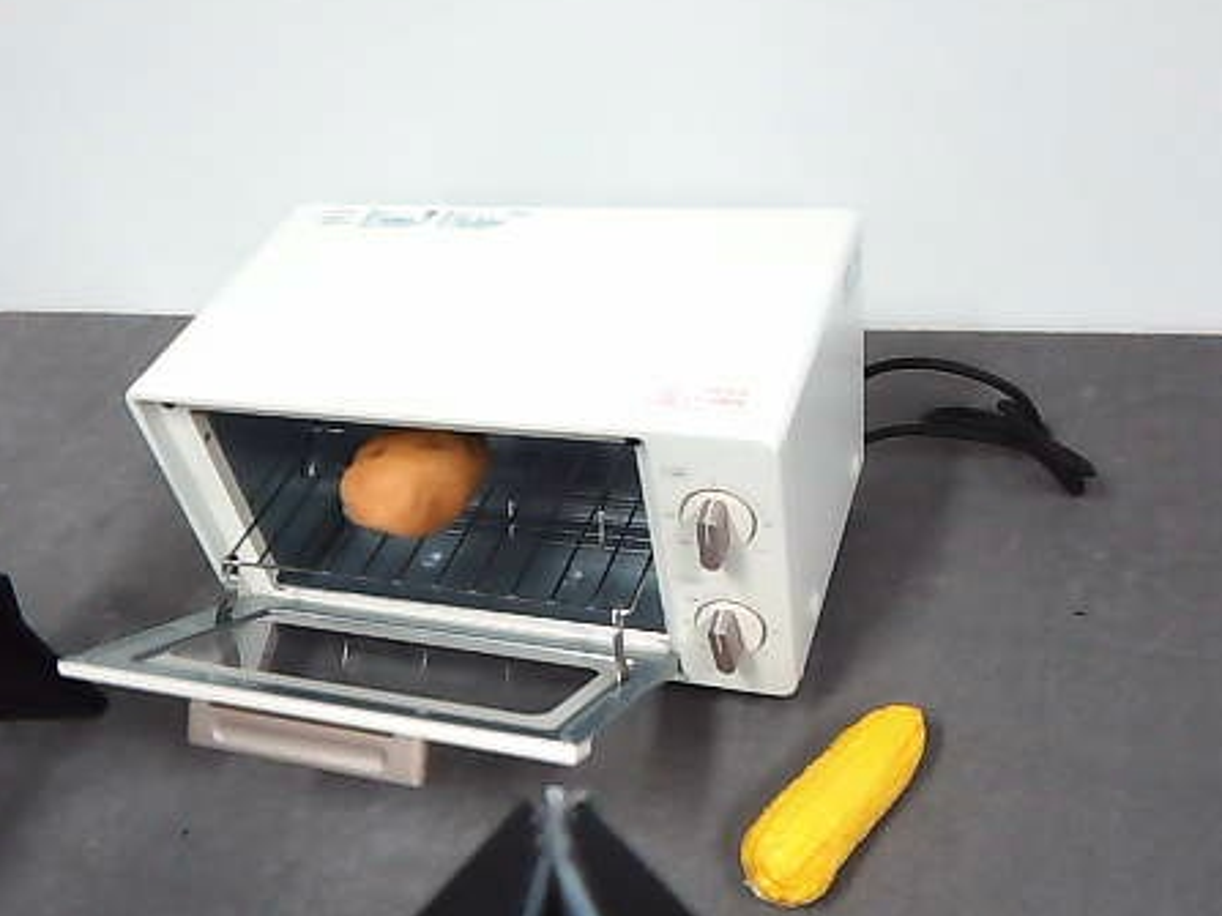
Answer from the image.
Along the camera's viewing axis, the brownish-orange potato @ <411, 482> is 0.640 m out.
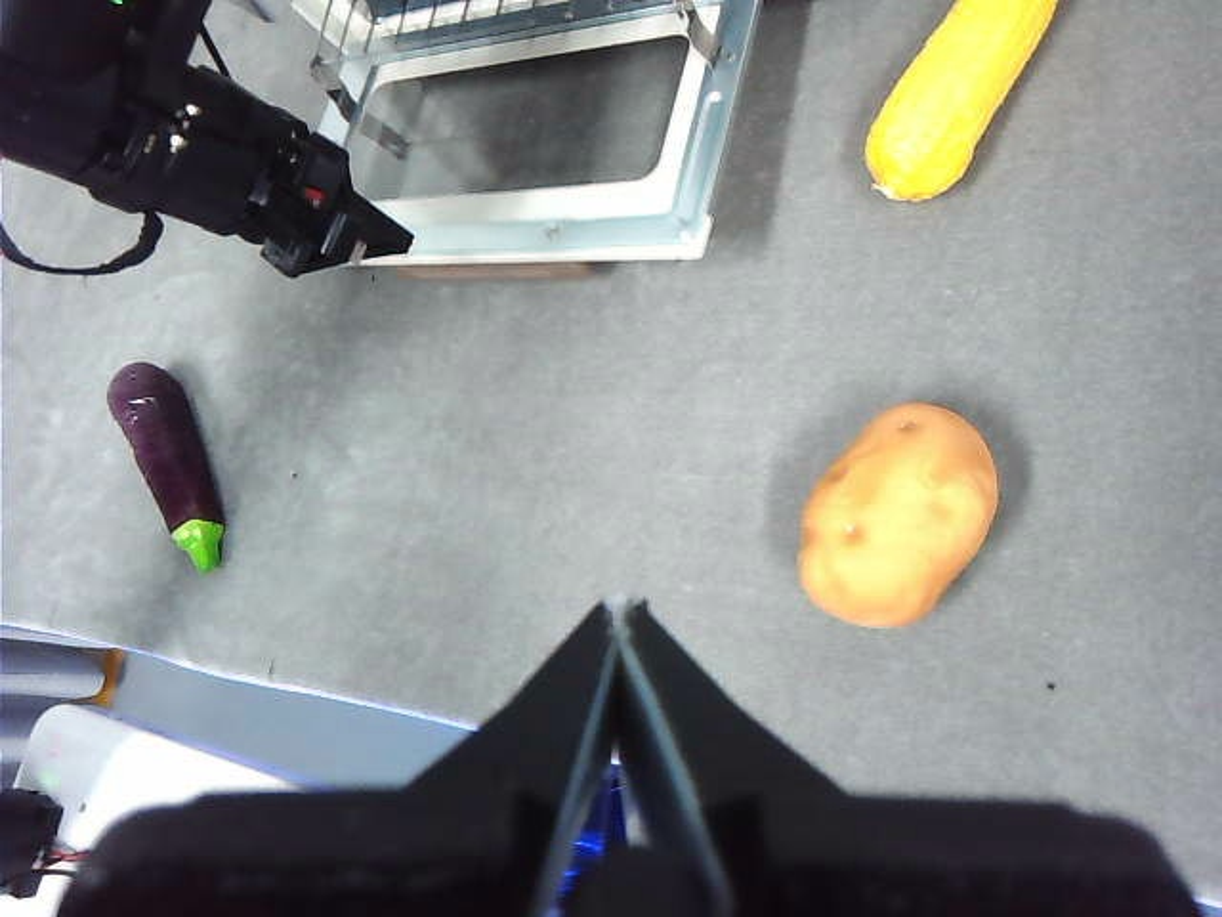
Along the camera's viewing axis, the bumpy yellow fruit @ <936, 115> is 0.372 m out.
